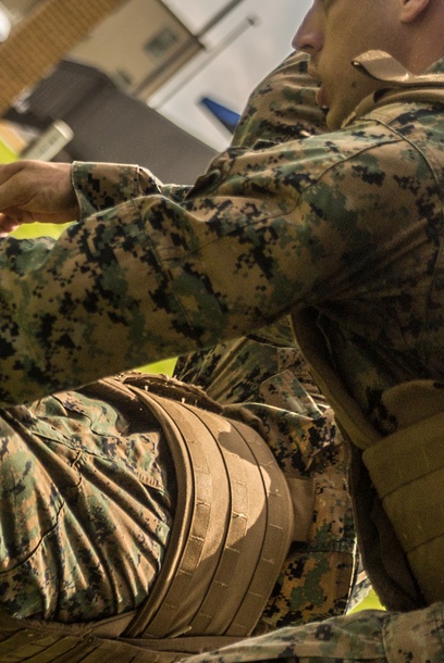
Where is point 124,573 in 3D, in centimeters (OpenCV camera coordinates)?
(-19, 48, 259)

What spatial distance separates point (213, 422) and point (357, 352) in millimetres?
740

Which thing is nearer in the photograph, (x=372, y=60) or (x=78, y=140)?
(x=372, y=60)

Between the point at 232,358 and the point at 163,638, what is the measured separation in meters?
1.08

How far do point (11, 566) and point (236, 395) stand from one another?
4.04 feet

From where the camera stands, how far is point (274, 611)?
3017 millimetres

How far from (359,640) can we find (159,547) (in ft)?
2.26

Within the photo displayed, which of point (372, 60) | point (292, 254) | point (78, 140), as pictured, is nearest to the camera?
point (292, 254)

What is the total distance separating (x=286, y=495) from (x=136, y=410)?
39cm

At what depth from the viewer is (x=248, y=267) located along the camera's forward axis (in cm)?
202

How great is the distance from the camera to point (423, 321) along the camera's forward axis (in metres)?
2.22

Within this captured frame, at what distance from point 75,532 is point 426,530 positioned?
2.28 ft

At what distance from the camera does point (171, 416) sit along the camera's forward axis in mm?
2904

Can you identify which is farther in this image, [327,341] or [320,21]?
[320,21]

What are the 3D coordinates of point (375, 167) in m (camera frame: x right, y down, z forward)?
(0.24, -0.25, 2.09)

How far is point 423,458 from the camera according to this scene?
223 cm

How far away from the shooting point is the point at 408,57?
271 cm

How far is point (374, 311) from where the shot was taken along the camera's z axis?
2277 millimetres

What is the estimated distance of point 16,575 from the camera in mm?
2378

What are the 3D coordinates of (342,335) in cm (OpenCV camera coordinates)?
(21, 1, 237)

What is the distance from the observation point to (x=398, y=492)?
2.27 m

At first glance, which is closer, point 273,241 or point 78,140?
point 273,241

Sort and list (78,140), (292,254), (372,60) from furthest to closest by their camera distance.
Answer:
(78,140)
(372,60)
(292,254)
